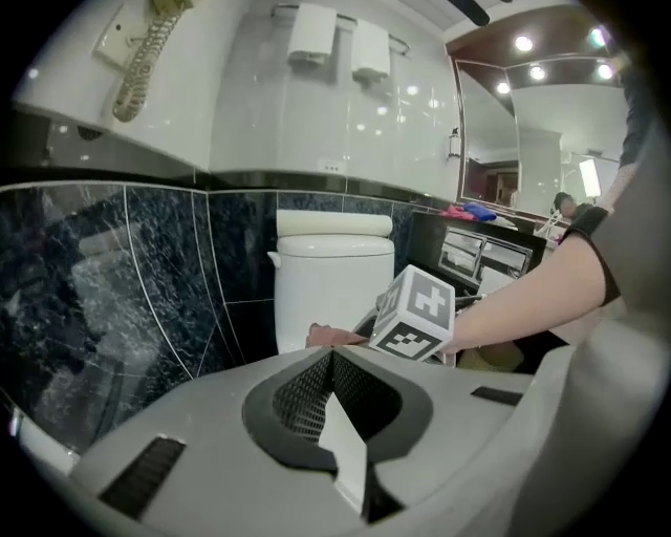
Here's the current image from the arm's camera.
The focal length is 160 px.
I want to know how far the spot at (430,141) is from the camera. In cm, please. Roughly 56.0 centimeters.
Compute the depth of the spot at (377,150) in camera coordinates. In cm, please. Roughly 51.5 centimeters.
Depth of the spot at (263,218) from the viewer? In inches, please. Roughly 19.1 inches.
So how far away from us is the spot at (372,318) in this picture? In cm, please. Roughly 26.7 centimeters.
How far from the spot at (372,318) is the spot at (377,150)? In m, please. Roughly 0.598 meters.
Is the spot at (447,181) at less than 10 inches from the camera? Nope.
